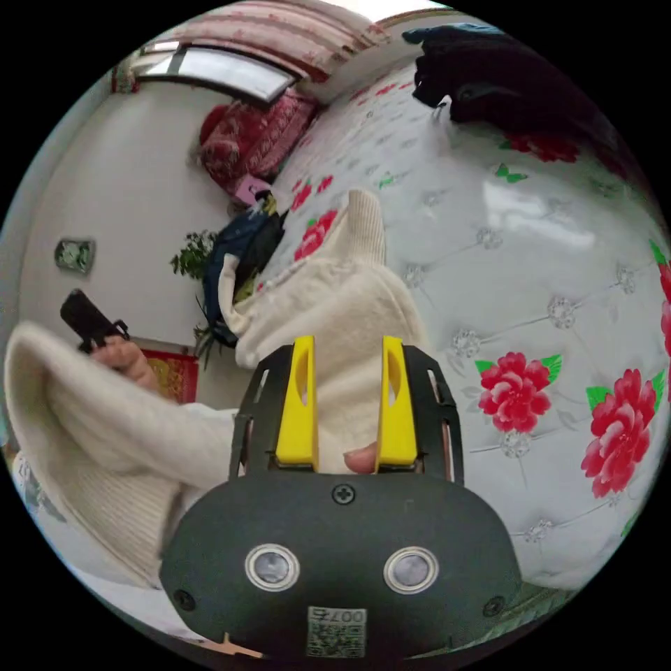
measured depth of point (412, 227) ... 0.25 metres
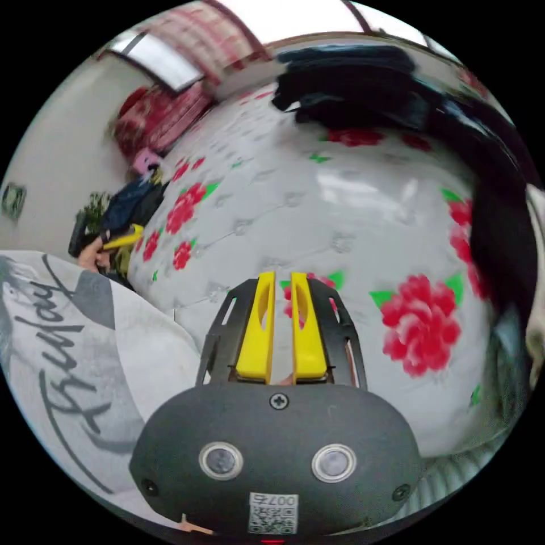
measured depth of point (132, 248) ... 0.57 metres
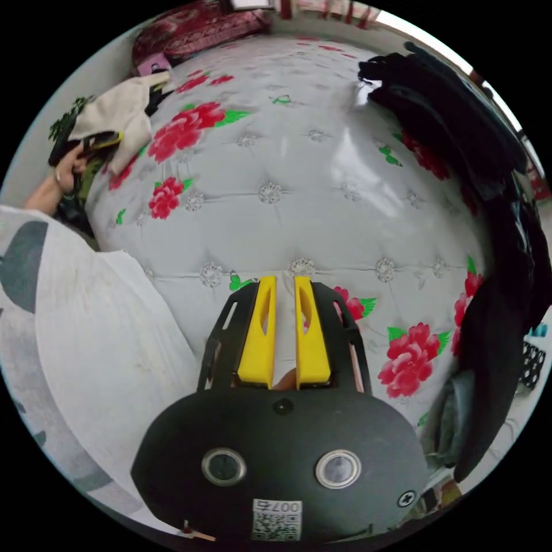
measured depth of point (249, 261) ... 0.20 metres
